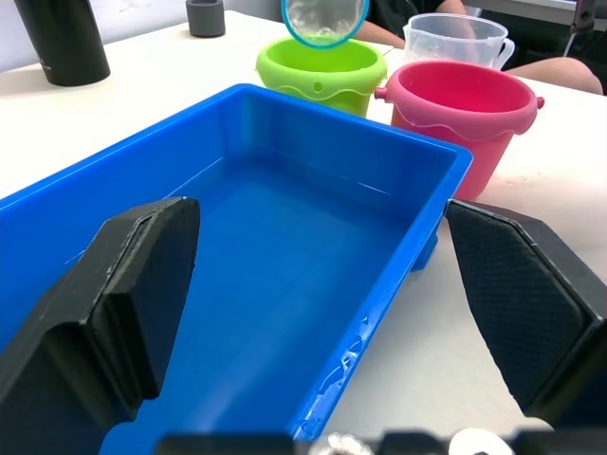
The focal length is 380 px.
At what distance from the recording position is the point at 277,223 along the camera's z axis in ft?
0.937

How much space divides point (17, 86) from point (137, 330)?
1.900 feet

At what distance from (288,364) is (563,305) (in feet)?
0.523

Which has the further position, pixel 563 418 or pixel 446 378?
pixel 446 378

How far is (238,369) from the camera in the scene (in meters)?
0.196

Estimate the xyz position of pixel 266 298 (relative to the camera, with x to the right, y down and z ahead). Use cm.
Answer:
(-1.9, 4.5, 23.0)

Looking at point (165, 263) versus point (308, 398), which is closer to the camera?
point (165, 263)

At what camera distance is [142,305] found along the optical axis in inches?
2.42

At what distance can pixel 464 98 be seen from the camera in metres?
0.334

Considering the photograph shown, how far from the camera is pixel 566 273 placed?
0.061m

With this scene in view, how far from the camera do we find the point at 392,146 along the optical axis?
0.857 feet

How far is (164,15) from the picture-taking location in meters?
0.700

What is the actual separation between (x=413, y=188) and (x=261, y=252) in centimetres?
11.8

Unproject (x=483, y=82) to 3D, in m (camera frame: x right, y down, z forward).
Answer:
(0.163, -0.124, 0.321)

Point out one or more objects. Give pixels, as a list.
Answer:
- cup (456, 40)

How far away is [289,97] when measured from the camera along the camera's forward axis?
292 mm

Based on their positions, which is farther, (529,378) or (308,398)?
(308,398)

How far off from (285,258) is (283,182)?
0.299 feet
